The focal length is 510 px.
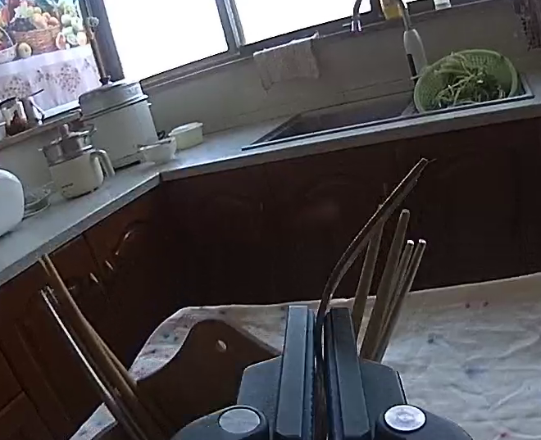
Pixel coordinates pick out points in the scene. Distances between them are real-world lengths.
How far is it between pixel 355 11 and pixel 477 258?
2.767 ft

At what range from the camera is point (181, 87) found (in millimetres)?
2017

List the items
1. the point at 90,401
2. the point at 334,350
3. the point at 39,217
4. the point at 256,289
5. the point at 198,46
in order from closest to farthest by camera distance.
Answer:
the point at 334,350
the point at 90,401
the point at 39,217
the point at 256,289
the point at 198,46

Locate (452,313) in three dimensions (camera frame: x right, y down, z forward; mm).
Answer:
(177, 94, 468)

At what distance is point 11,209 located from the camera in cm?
127.2

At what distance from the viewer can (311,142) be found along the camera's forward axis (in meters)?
1.28

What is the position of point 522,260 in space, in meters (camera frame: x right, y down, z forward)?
(0.633, 0.109, 1.163)

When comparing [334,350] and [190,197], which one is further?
[190,197]

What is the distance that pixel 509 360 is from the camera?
1.294ft

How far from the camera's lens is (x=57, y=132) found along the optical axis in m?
1.77

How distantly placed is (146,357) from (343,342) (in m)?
0.54

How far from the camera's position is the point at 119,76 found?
7.560 feet

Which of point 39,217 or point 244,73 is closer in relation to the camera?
point 39,217

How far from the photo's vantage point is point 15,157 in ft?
5.30

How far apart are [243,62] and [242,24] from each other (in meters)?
0.28

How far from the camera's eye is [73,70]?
82.35 inches

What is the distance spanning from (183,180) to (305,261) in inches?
16.79

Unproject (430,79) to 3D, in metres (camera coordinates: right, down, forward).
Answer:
(0.461, -0.406, 1.370)

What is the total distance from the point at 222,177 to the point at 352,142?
0.39m

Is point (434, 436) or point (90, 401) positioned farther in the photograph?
point (90, 401)

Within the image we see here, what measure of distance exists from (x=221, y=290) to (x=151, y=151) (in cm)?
50.8

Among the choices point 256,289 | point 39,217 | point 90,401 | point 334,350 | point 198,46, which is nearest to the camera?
point 334,350

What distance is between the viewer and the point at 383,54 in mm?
1605
